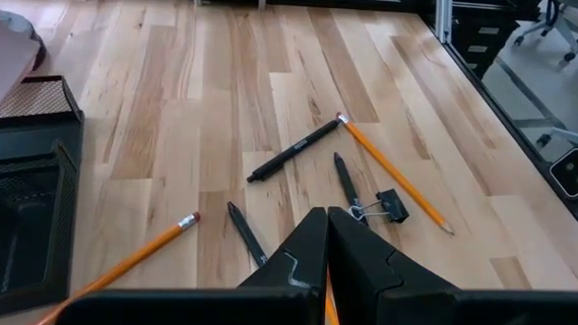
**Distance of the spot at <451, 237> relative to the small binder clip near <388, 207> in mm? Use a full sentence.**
The actual distance between the small binder clip near <388, 207> and the spot at <451, 237> is close to 70 mm.

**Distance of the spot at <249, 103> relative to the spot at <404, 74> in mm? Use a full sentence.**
The actual distance between the spot at <404, 74> and the spot at <249, 103> is close to 246 mm.

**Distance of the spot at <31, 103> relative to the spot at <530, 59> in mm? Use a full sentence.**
The actual distance between the spot at <530, 59> and the spot at <31, 103> is close to 3018 mm.

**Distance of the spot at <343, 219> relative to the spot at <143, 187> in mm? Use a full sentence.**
The actual distance between the spot at <143, 187> and the spot at <343, 219> is close to 271 mm.

